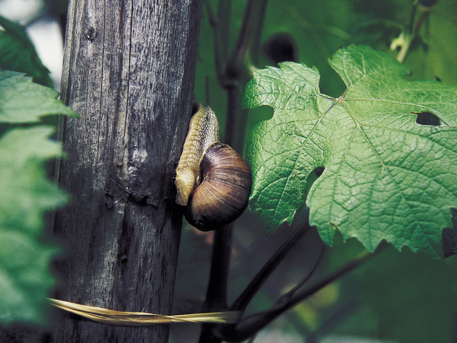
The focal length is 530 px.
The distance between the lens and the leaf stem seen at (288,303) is 29.3 centimeters.
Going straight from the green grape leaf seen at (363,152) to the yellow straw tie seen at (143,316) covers 13.1 centimeters.
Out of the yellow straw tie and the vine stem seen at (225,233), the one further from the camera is the vine stem.
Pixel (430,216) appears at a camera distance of 23.7 centimeters.
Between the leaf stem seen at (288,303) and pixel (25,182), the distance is 15.5 centimeters.
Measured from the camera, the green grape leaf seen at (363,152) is 25.2 centimeters away.
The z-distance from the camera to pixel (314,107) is 27.3 centimeters.
